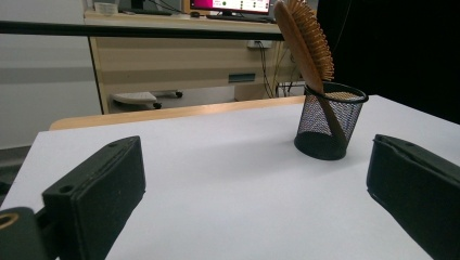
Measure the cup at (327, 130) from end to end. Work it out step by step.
Real size: about 12.5 cm
Edges: (321, 158), (340, 83)
Size in pixels = sqrt((340 - 321)^2 + (158 - 83)^2) = 77 px
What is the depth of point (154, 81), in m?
1.447
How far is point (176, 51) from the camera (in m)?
1.408
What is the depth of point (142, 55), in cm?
134.3
